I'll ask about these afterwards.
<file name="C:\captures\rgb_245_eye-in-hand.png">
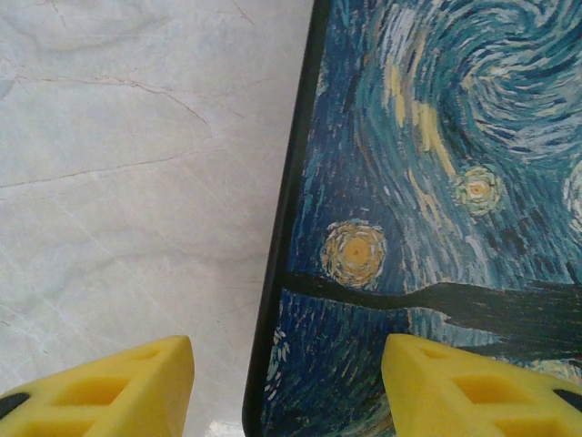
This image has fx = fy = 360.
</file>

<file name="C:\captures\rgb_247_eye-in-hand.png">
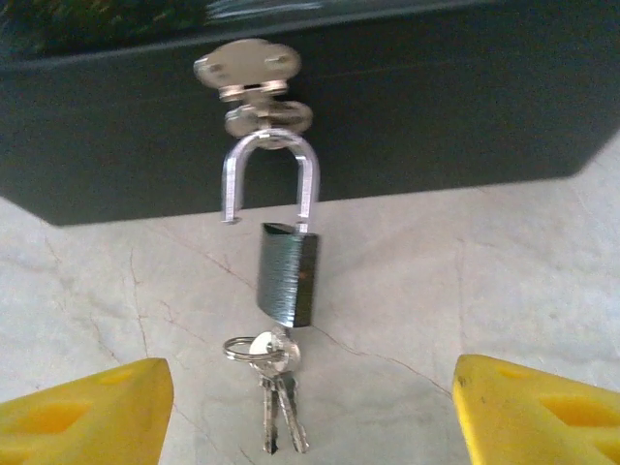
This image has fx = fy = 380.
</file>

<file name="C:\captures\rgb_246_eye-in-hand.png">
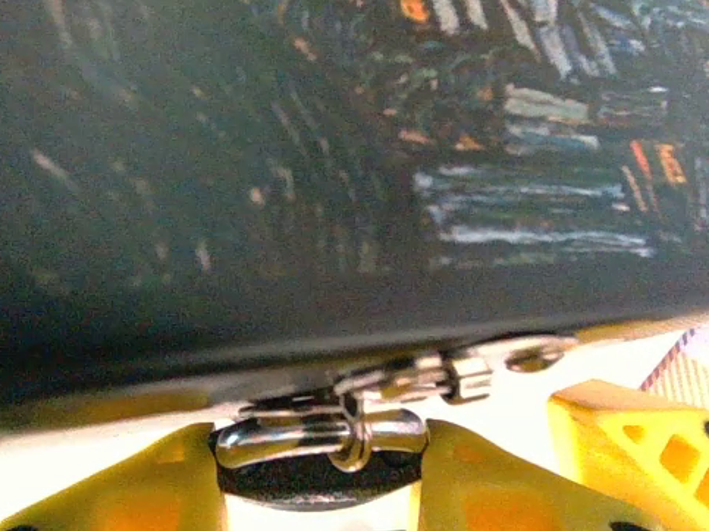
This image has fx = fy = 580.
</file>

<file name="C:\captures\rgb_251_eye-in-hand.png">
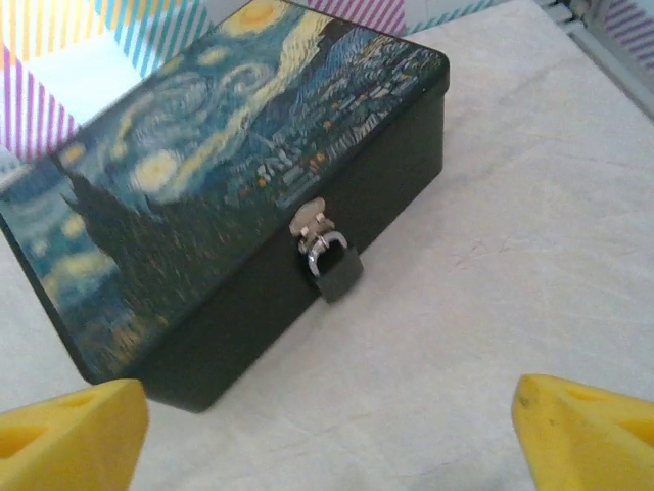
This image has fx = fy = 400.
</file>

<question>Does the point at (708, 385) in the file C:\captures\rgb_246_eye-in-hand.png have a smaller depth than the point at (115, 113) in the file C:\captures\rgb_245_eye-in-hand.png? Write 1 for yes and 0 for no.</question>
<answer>0</answer>
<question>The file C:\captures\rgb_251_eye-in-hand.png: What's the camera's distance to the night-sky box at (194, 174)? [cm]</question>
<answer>21.8cm.</answer>
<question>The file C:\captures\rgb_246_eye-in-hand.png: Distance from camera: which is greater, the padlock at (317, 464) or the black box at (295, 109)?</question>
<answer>The padlock.</answer>
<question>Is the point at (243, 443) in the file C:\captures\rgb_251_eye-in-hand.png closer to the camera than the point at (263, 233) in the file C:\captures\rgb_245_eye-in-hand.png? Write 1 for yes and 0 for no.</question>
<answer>0</answer>
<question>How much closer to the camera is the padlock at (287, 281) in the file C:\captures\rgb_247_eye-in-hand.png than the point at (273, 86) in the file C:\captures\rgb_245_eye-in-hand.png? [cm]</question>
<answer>5.8cm.</answer>
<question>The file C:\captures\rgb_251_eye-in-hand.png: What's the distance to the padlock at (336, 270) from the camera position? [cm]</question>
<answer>22.9cm.</answer>
